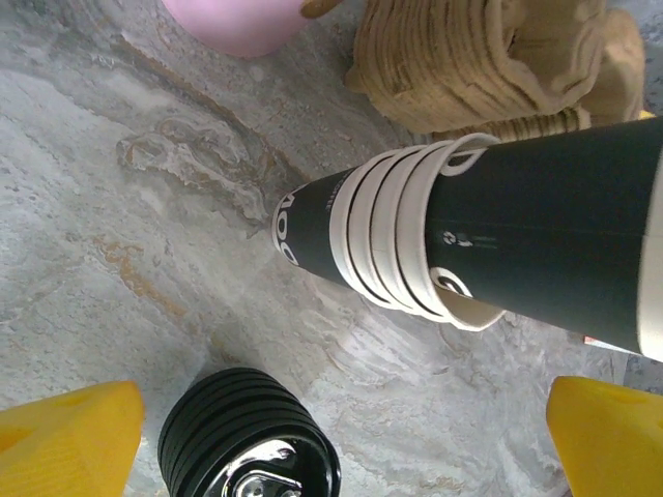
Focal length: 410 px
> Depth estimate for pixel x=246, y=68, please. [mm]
282 millimetres
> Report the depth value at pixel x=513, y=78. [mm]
219 millimetres
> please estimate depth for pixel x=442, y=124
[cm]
30.0 centimetres
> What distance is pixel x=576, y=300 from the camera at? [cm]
12.4 centimetres
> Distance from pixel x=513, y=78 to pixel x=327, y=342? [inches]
9.0 inches
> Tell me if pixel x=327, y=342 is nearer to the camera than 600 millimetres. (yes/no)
yes
